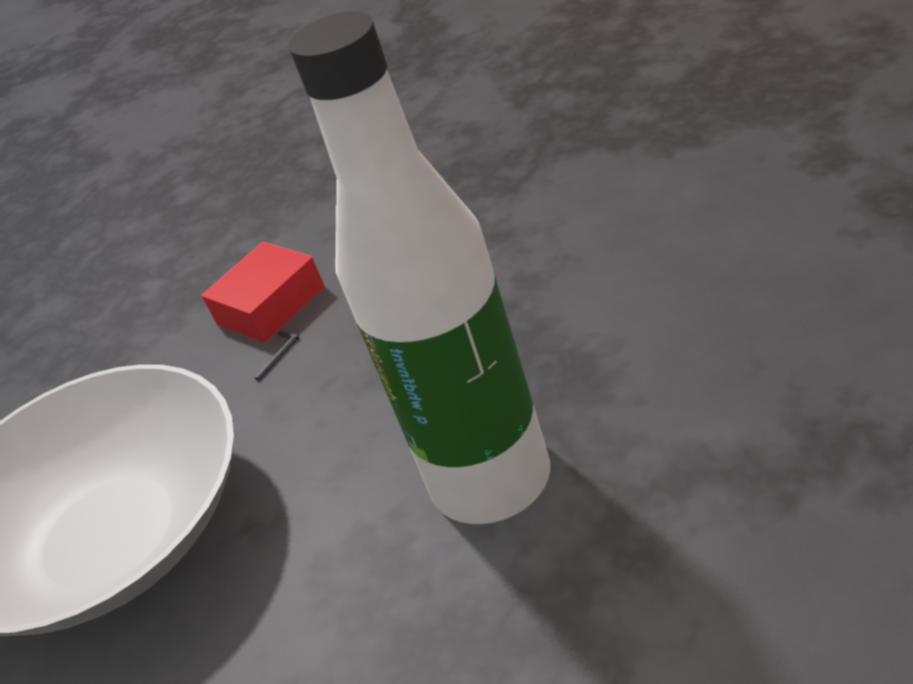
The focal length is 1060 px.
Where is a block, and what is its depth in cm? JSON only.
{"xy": [263, 292], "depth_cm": 62.6}
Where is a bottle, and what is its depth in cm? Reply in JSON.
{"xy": [421, 286], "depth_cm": 39.5}
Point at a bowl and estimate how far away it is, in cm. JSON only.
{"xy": [105, 491], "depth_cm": 56.2}
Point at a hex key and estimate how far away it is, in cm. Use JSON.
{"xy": [279, 353], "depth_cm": 61.3}
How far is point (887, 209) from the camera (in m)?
0.575
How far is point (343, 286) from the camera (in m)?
0.411
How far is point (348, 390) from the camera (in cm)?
57.8
